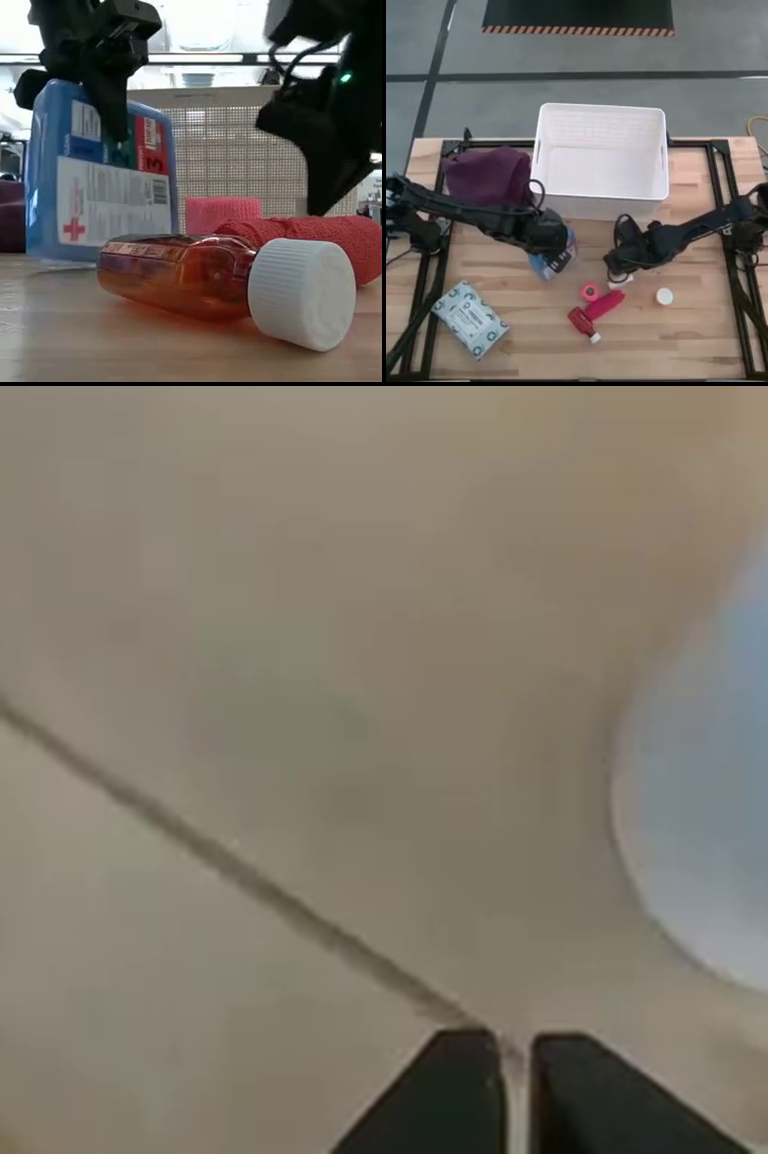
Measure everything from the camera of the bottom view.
how far away is point (317, 765) from point (265, 1066)
In centimeters, please.
=> About 3.0 cm.
Can you tell how far point (317, 765) is from the camera (centimeters)?
=> About 15.6 cm.
Any idea how far point (484, 688) is from point (216, 722) (centimeters)?
=> About 2.7 cm.
From the viewpoint of this shot, is point (265, 1066) under 30 cm away? True or false?
=> True.
How far back from the lens is point (569, 1041) (centimeters)?
=> About 10.4 cm.
Tell me how far into the scene point (536, 951) sits, measured from the camera. In centimeters, please.
=> About 15.4 cm.
Camera distance of point (484, 688) (centimeters)?
=> About 15.8 cm.
